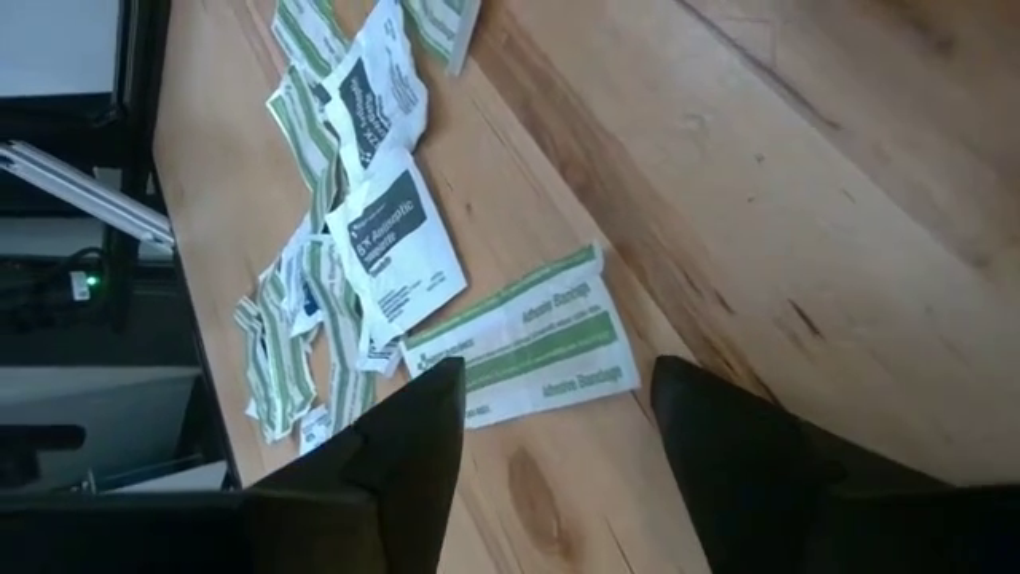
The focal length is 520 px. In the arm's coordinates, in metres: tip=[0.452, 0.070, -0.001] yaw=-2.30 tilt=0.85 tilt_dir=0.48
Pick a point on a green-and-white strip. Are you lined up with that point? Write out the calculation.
Green-and-white strip: pixel (526, 338)
Going straight down, the gripper lands at: (603, 366)
Error right in the picture ≈ -0.023 m
Error up in the picture ≈ 0.003 m
Picture right, in the arm's axes = (cos(yaw), sin(yaw)) = (cos(-2.30), sin(-2.30)) = (-0.666, -0.746)
Picture up, in the arm's axes = (-sin(yaw), cos(yaw)) = (0.746, -0.666)
Move = error right · picture right + error up · picture up = -0.023 · (-0.666, -0.746) + 0.003 · (0.746, -0.666) = (0.018, 0.015) m
Goal = tip + move = (0.452, 0.070) + (0.018, 0.015) = (0.470, 0.085) m
Distance to move = √(0.018² + 0.015²) = 0.023 m
Lined up (within 0.02 m)? 0.023 ≥ 0.02, so no
